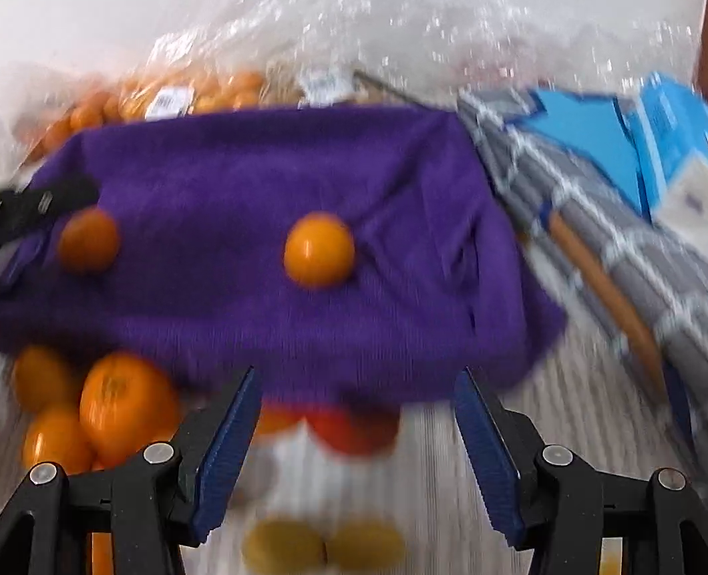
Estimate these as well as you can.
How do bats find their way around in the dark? Most bats use echolocation, making calls and listening for the echoes.
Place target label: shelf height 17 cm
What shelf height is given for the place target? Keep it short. 17 cm
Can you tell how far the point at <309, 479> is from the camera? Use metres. 0.145 meters or so.
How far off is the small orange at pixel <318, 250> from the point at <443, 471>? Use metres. Just about 0.110 meters.
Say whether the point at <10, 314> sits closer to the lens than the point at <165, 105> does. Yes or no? Yes.
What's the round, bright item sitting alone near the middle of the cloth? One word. Orange
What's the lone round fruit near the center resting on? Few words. A purple cloth
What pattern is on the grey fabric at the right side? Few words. Pale crisscross lines
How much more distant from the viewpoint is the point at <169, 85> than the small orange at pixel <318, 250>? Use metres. By about 0.166 meters.
